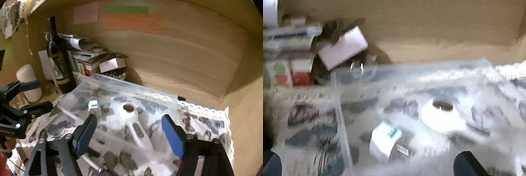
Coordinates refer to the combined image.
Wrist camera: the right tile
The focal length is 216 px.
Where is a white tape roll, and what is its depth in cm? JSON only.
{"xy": [440, 113], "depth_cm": 27.5}
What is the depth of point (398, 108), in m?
0.335
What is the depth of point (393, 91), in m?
0.362
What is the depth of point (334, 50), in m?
0.317
